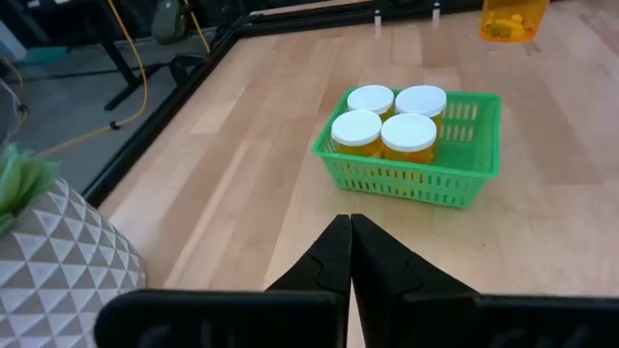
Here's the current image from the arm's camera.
closer to viewer the small bright green plastic basket vs the pill bottle at <370, 98>: The small bright green plastic basket
width across the white cap at <409, 130>: 2 in
